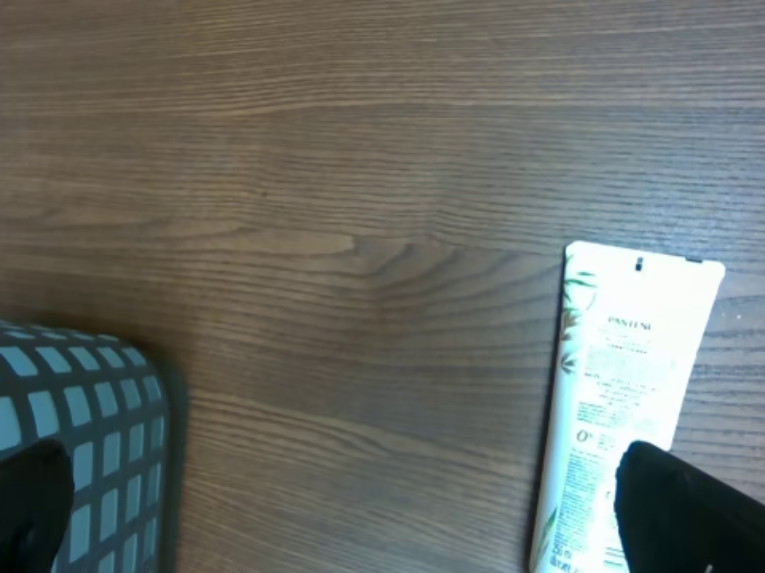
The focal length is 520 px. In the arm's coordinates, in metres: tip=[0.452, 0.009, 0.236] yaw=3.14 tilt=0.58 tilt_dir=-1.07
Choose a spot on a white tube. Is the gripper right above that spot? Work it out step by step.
White tube: pixel (638, 296)
Where the gripper would land: (451, 359)
Error right in the picture: about 0.101 m
Error up in the picture: about 0.039 m
Picture right, in the arm's axes = (cos(yaw), sin(yaw)) = (cos(3.14), sin(3.14)) = (-1.000, 0.002)
Picture up, in the arm's axes = (-sin(yaw), cos(yaw)) = (-0.002, -1.000)
Move = error right * picture right + error up * picture up = 0.101 * (-1.000, 0.002) + 0.039 * (-0.002, -1.000) = (-0.101, -0.039) m
New position = tip + move = (0.452, 0.009) + (-0.101, -0.039) = (0.351, -0.030) m
Length of the move = sqrt((-0.101)^2 + (-0.039)^2) = 0.108 m
Lined up (within 0.02 m)? 0.108 >= 0.02, so no
